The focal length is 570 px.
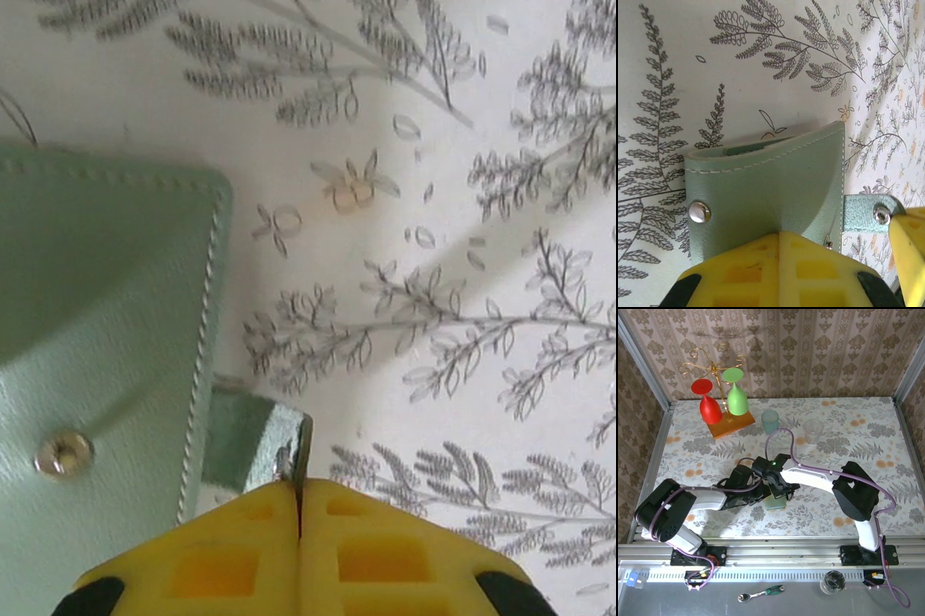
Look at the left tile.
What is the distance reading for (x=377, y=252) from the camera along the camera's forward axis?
123mm

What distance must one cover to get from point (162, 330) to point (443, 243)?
0.063 meters

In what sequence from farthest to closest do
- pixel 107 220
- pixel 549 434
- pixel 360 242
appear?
pixel 549 434 → pixel 360 242 → pixel 107 220

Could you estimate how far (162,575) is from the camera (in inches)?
2.53

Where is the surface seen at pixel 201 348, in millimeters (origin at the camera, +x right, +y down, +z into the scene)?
(-21, 8, 113)

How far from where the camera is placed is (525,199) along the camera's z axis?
0.418ft

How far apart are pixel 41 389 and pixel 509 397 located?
4.25 inches

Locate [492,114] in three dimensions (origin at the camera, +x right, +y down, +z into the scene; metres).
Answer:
(0.039, -0.041, 0.119)

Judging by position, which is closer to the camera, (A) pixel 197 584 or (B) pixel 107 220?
(A) pixel 197 584

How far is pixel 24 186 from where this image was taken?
0.313ft

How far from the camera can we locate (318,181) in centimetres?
11.5

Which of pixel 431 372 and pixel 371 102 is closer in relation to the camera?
pixel 371 102

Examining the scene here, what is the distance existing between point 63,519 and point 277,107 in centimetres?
9.4

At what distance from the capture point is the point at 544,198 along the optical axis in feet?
0.421

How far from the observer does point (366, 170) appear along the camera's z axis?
0.382 ft

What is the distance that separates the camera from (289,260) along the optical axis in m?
0.119

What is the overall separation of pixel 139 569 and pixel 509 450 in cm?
11.1

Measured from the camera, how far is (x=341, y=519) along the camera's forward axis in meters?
0.077

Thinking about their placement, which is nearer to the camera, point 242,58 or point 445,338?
point 242,58

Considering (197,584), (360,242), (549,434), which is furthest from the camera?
(549,434)

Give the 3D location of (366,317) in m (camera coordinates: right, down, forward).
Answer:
(0.013, 0.002, 0.127)

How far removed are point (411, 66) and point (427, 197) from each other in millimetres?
27

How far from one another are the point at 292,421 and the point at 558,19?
0.102 m
